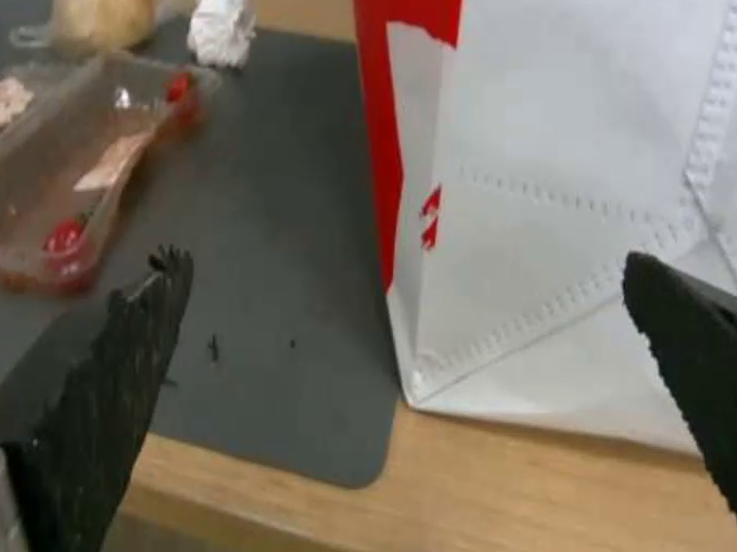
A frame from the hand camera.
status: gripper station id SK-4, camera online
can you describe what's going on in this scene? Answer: a white and red bag with stitched-looking seams stands on a light wooden table, partly next to a dark grey mat. on the mat there's a clear plastic container with some red bits in it, a crumpled white thing and a few dark crumbs. two black gripper fingers reach in from the left and right edges.
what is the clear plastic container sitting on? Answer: the dark grey mat
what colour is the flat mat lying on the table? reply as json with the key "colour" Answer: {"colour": "dark grey"}
From the camera, how far is the tray at (x=53, y=184)? [metres] Round it. Reply in plain English. Answer: The camera sees the tray at (x=53, y=184) at a depth of 0.36 m.
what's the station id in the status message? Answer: SK-4
